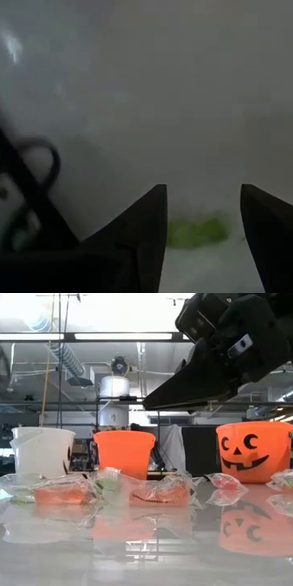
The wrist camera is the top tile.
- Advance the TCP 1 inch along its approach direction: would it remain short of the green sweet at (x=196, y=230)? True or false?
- True
